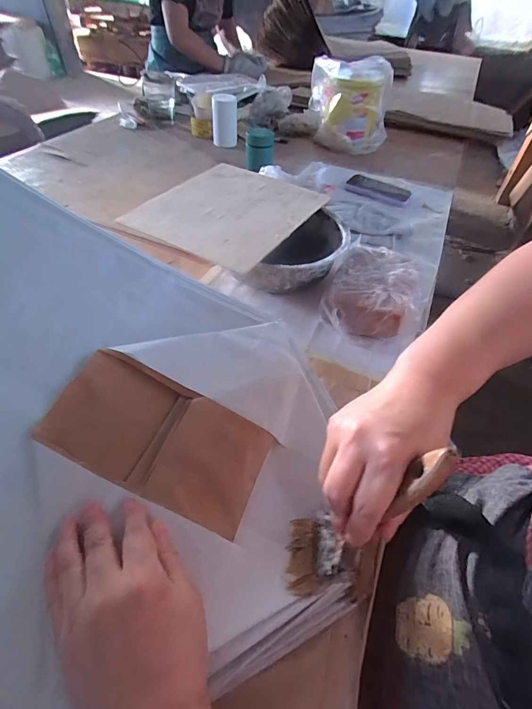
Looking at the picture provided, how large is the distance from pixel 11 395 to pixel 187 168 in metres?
0.736

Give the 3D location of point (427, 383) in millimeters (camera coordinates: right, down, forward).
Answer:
(116, 21, 248)

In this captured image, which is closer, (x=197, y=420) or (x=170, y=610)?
(x=170, y=610)

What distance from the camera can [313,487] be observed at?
32.0cm

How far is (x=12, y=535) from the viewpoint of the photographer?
0.248m

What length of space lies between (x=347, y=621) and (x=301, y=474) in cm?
11.6

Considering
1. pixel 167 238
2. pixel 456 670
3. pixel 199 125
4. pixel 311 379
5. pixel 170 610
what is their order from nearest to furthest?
pixel 170 610 → pixel 456 670 → pixel 311 379 → pixel 167 238 → pixel 199 125

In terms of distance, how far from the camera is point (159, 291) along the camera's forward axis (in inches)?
15.37

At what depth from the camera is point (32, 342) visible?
326mm

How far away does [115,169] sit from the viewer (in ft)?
2.667

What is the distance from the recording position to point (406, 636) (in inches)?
10.61

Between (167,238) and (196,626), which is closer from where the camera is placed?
(196,626)

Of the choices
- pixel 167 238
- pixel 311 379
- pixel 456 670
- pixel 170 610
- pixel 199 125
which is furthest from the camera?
pixel 199 125

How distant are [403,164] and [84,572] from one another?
1.175 metres

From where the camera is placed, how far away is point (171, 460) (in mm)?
289

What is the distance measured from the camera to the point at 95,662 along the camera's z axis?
0.188 m

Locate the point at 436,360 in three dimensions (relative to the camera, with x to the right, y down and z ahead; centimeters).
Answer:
(12.9, 0.5, 25.9)

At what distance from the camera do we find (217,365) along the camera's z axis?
1.128 ft

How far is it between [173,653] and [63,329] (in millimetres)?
283

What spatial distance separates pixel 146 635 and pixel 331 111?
1.107 metres

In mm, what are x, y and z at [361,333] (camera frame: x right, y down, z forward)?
(137, -31, 493)

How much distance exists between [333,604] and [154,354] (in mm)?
260

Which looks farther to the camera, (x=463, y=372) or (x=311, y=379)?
(x=311, y=379)
